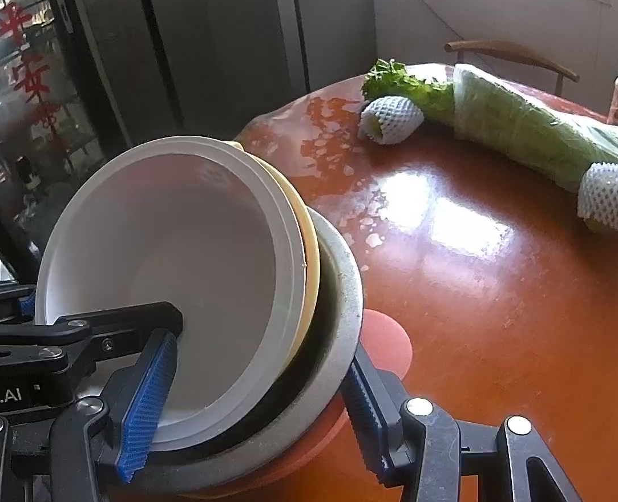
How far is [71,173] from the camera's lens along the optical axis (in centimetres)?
134.6

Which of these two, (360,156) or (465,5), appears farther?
(465,5)

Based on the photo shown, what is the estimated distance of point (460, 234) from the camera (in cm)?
27.3

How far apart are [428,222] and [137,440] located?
26.6 cm

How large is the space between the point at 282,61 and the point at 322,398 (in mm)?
850

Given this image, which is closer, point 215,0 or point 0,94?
point 215,0

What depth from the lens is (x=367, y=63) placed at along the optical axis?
1162 millimetres

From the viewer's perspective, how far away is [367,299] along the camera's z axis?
0.777ft

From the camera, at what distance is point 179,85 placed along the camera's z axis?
1.004 m

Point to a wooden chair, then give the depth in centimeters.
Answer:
(508, 52), 92.2 centimeters

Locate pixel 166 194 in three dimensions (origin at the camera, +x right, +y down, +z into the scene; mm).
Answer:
(-58, -23, 135)

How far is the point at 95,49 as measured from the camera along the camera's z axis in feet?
3.544

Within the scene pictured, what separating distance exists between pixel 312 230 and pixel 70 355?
83 millimetres

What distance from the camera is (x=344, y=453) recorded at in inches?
6.51

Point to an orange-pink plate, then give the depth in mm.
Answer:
(383, 341), 158 mm

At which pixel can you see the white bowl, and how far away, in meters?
(196,266), 0.142 meters

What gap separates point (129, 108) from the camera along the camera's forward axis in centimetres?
124.4

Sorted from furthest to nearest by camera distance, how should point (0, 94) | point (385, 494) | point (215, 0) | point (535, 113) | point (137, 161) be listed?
point (0, 94) → point (215, 0) → point (535, 113) → point (385, 494) → point (137, 161)

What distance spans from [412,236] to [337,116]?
23.5 centimetres

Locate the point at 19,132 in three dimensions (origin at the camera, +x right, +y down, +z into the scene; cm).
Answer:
(-114.2, -48.6, 99.5)

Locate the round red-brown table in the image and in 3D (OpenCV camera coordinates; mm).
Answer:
(521,312), at (154, 44, 216)
